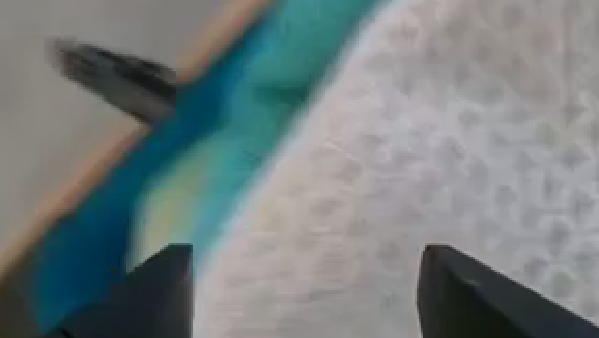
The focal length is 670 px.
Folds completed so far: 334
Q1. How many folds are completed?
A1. 334 folds

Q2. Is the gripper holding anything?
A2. No, the gripper's fingers are apart and nothing is clearly held between them.

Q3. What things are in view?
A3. Whitish textured sheet, blue-teal material, tan edge, dark blurry object, black gripper fingers

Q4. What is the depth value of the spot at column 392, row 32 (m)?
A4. 0.14 metres.

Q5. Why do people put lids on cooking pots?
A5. A lid traps heat and steam, so food cooks faster.

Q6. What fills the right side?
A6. It is a whitish, textured sheet that looks like a cloth or towel.

